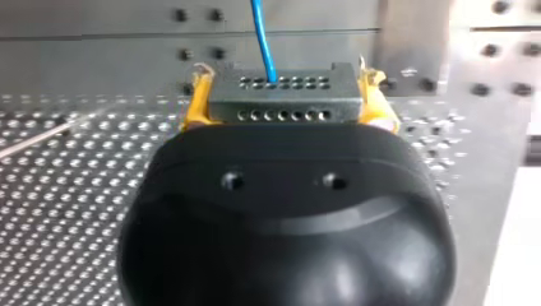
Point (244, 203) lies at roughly 8.6 centimeters from the camera.
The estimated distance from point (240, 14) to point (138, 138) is 15.5 centimeters.
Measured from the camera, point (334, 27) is 30.9 centimeters away.
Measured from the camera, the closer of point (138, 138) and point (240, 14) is point (240, 14).
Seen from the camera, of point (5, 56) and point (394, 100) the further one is point (5, 56).
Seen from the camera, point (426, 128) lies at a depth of 32.5 centimeters.
